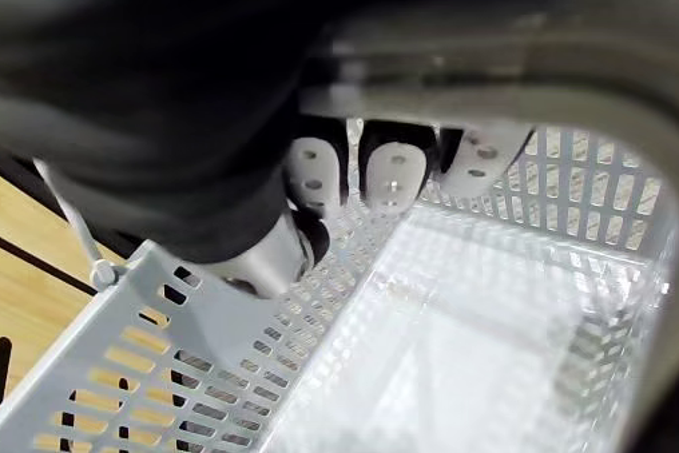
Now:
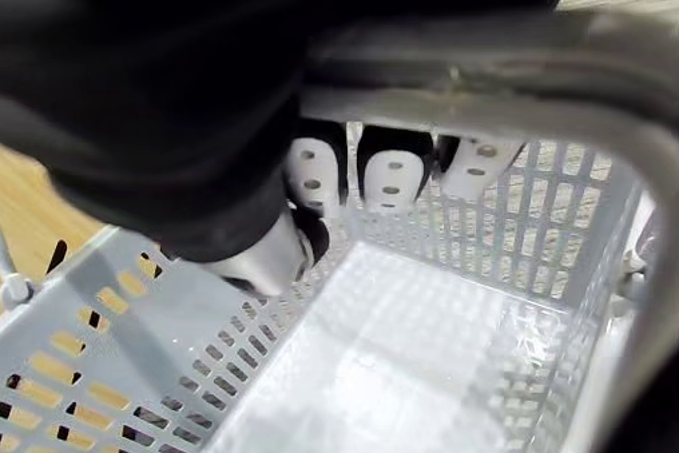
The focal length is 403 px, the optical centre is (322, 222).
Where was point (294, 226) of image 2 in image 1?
on the gripper
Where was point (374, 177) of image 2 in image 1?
on the gripper
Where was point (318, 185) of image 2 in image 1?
on the gripper
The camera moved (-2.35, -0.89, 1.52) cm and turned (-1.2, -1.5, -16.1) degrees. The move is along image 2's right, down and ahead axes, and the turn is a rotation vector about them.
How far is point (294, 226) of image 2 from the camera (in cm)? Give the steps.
Same point in image 1: it moves with the camera, so can't triangulate
Depth ≈ 10.2 cm
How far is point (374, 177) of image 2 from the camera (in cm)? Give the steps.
Same point in image 1: it moves with the camera, so can't triangulate
Depth ≈ 10.0 cm
